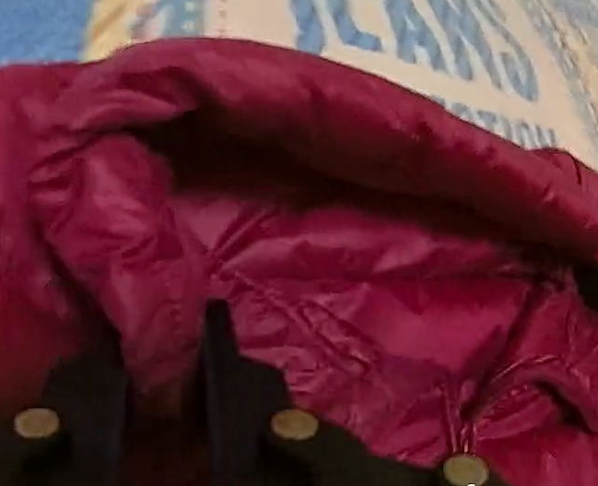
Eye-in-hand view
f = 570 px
**Which lies at the greater depth: the point at (587,168) or the point at (115,181)?**
the point at (587,168)

**So how far away from us is the point at (63,471) in this picture?**
about 68 millimeters

**Which of the two, the point at (116,147) or the point at (521,65), is further from the camera?**
the point at (521,65)

**Work out how far the point at (36,61) is from the camera's viewpoint.**
about 167 millimeters

**Give me the range from the camera to the point at (281,137).**
about 134 millimeters

**Compute the norm of the vector from the point at (587,168) to the point at (281,137).**
about 184 millimeters

**what's the real distance the point at (36,61) to the point at (115,181)**
about 90 millimeters

